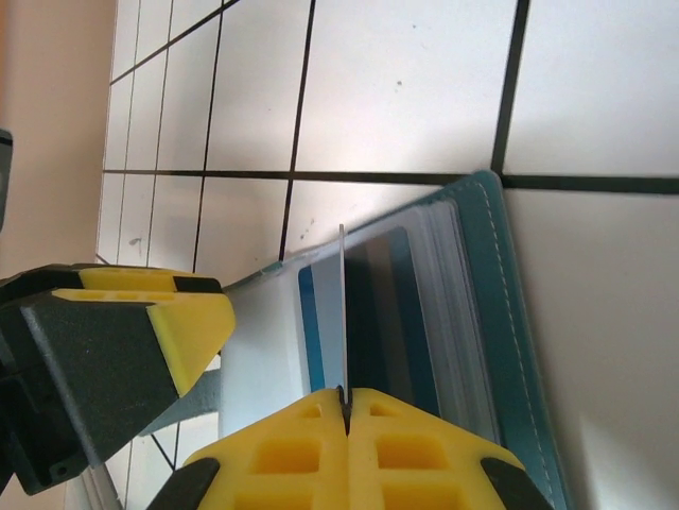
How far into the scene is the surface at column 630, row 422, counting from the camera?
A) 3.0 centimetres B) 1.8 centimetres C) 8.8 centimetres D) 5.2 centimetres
C
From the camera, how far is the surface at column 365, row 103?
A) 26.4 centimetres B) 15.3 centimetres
B
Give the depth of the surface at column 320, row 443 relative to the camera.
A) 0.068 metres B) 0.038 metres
A
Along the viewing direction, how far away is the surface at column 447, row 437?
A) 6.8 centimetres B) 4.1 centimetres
A
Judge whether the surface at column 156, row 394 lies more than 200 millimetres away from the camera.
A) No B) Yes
A
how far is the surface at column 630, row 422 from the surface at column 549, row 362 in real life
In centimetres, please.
1.9 centimetres
